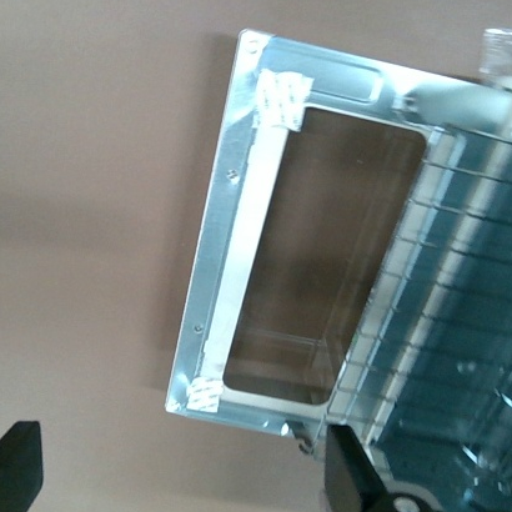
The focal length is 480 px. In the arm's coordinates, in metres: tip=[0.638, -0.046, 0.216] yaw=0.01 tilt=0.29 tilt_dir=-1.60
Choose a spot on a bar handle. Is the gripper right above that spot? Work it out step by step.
Bar handle: at (251, 226)
Going straight down, the gripper lands at: (211, 224)
Error right in the picture ≈ 0.028 m
Error up in the picture ≈ -0.002 m
Picture right, in the arm's axes = (cos(yaw), sin(yaw)) = (cos(0.01), sin(0.01)) = (1.000, 0.010)
Picture up, in the arm's axes = (-sin(yaw), cos(yaw)) = (-0.010, 1.000)
Move = error right × picture right + error up × picture up = 0.028 × (1.000, 0.010) + (-0.002) × (-0.010, 1.000) = (0.028, -0.002) m
Target = tip + move = (0.638, -0.046) + (0.028, -0.002) = (0.666, -0.048) m
Length of the move = √(0.028² + (-0.002)²) = 0.028 m
Lined up (within 0.02 m)? 0.028 ≥ 0.02, so no
